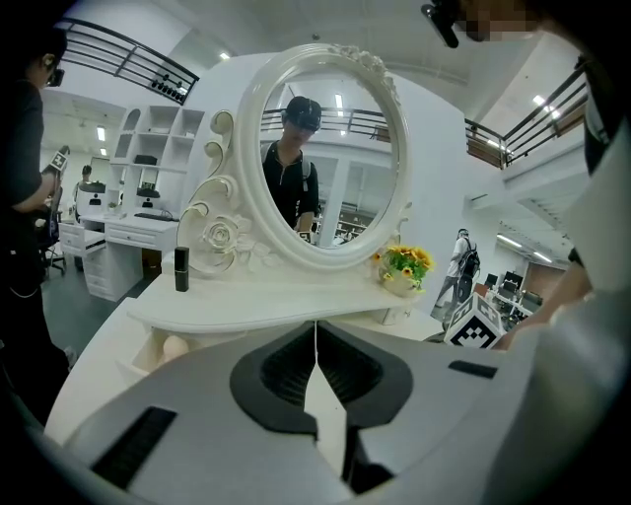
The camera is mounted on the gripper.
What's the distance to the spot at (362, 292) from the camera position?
16.1 in.

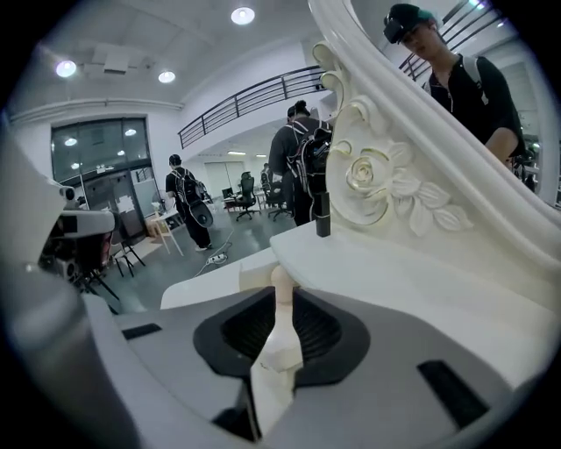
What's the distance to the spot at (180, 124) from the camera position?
135.1 in.

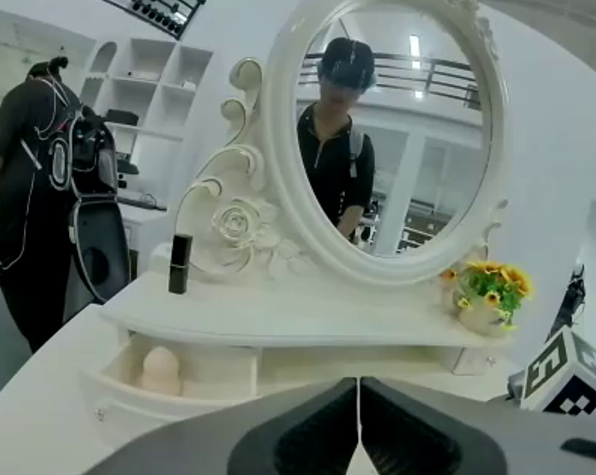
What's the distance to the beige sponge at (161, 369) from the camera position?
7.8 in.

